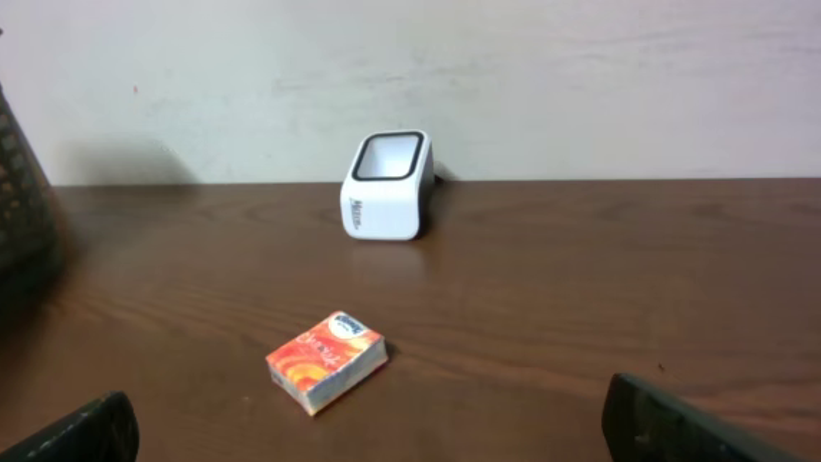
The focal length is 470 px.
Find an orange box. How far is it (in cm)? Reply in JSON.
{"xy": [320, 365], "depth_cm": 32.2}
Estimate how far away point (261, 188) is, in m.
0.727
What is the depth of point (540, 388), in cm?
30.6
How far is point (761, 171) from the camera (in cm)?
48.8
